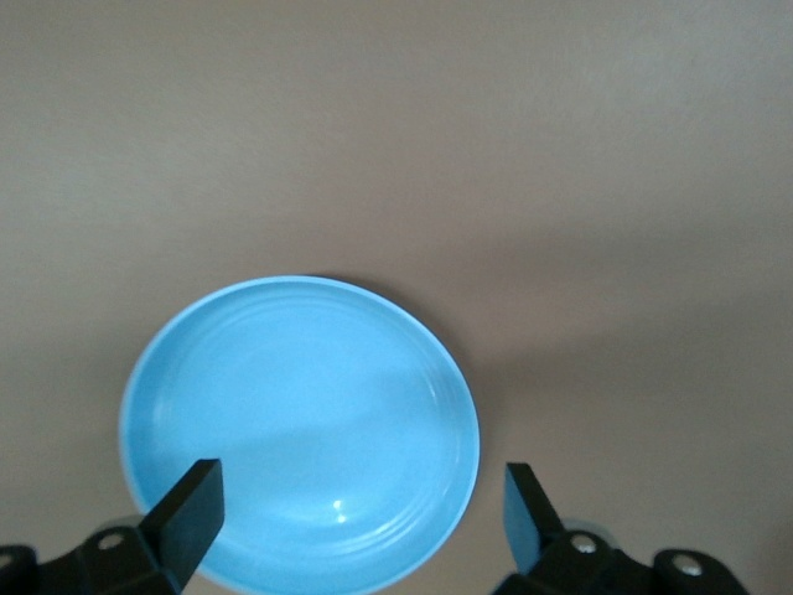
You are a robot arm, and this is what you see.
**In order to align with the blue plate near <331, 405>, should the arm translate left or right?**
Left

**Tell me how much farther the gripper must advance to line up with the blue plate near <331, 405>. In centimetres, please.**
11.6 cm

